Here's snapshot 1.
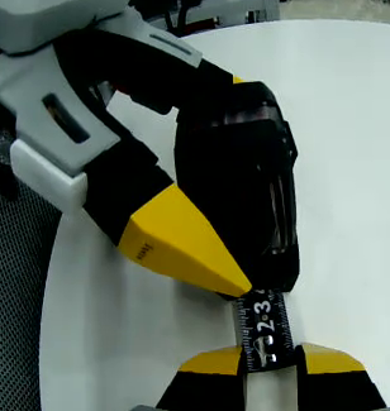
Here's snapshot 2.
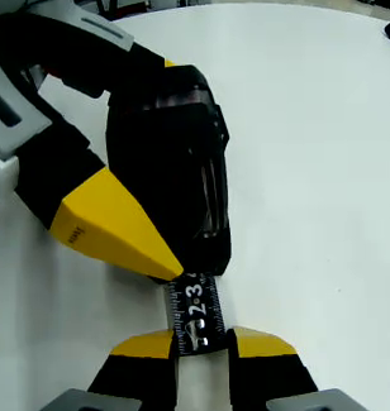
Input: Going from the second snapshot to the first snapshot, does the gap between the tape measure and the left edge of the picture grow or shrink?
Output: Grow.
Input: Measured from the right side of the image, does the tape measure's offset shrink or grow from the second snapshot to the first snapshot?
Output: Shrink.
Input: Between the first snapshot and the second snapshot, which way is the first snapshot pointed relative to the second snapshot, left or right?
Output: Left.
